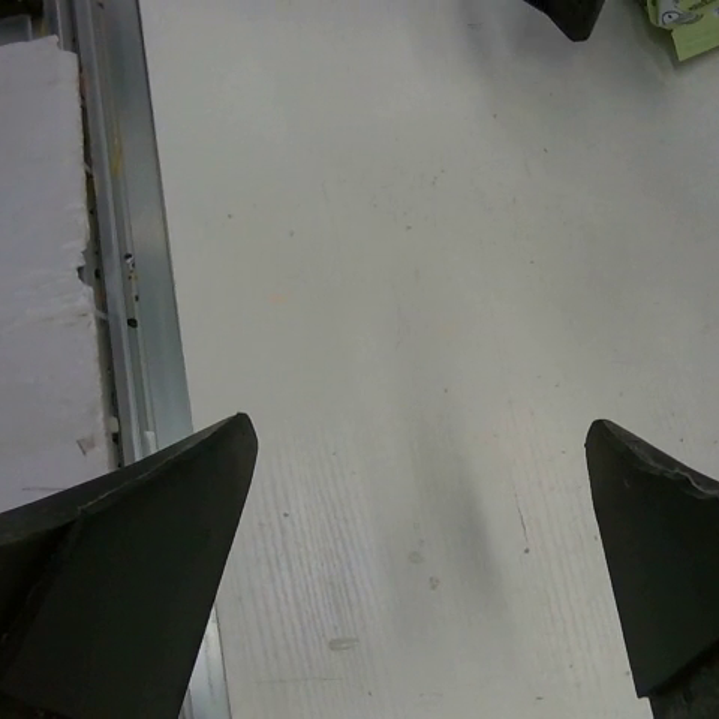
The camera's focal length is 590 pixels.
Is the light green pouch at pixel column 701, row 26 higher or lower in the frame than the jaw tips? higher
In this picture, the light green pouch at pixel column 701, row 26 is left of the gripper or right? right
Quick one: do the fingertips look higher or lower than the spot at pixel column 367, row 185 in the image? lower
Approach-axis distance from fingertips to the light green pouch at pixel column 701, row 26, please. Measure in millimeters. 295 millimeters
